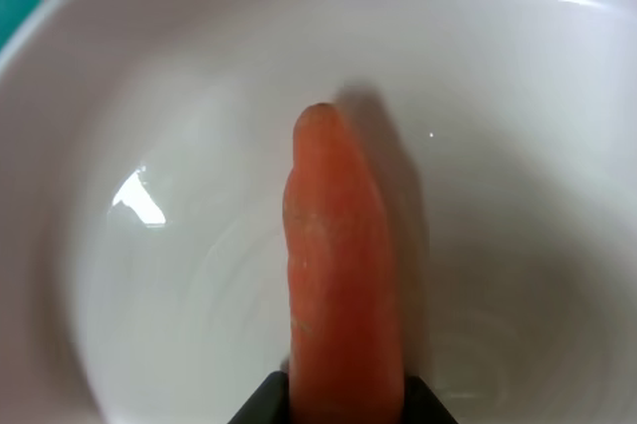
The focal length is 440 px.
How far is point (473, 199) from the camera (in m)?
0.08
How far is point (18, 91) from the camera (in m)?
0.07
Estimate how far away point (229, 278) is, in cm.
8.9
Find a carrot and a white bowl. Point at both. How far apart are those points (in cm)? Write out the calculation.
Carrot: at (345, 321), depth ~ 7.5 cm
White bowl: at (580, 113), depth ~ 7.3 cm
Offset in the image plane ~ 5.3 cm
Depth offset = 7.5 - 7.3 = 0.2 cm
Straight-line distance = sqrt(offset in the image plane**2 + depth offset**2) = sqrt(5.3**2 + 0.2**2) = 5.3 cm
